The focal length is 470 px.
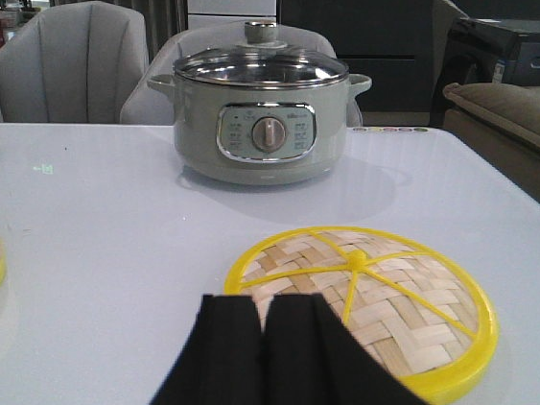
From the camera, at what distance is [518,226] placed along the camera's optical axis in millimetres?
554

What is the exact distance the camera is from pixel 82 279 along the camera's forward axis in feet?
1.411

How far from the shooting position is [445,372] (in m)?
0.319

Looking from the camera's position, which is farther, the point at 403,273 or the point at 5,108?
the point at 5,108

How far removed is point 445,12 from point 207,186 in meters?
2.025

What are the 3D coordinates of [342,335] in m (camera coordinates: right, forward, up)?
(0.014, 0.094, -0.026)

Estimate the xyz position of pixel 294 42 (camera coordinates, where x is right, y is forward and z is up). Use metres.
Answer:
(0.050, 0.961, 0.323)

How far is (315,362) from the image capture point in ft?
0.297

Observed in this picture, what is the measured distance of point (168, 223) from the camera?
20.92 inches

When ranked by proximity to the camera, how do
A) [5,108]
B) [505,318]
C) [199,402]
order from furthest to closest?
1. [5,108]
2. [505,318]
3. [199,402]

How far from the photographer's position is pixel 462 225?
55.2 centimetres

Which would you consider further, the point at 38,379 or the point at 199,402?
the point at 38,379

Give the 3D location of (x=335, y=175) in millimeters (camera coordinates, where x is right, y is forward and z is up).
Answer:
(93, 676, 39)

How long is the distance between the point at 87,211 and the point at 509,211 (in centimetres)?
50.8

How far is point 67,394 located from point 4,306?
12.4cm

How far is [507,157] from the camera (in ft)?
4.395

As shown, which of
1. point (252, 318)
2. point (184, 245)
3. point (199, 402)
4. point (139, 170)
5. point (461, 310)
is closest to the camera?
point (199, 402)

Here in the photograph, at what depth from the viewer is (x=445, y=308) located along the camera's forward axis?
0.368 metres

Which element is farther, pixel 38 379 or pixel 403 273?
pixel 403 273

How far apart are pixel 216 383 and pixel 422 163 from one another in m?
0.695

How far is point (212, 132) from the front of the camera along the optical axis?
57.5 cm

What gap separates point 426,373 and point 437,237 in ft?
0.770

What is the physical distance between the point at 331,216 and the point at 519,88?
1.204 metres
